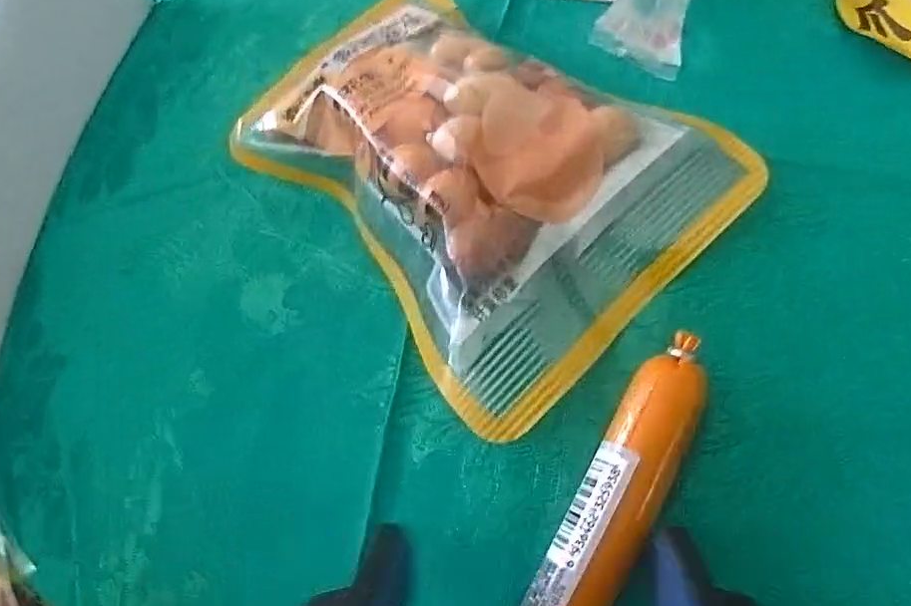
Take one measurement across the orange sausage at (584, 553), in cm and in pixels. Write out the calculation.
True size ≈ 1.6 cm
Opposite edges: (554, 538), (628, 575)
Apparent size = √((628 - 554)² + (575 - 538)²) = 83 px
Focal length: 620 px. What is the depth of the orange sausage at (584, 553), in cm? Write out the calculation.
Depth = focal length × true size / apparent size = 620 × 1.6 / 83 = 12.0 cm
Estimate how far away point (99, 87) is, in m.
0.27
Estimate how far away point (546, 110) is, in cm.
14.0
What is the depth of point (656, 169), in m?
0.14
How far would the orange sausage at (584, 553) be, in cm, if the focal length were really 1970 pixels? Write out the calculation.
Depth = focal length × true size / apparent size = 1970 × 1.6 / 83 = 38.0 cm
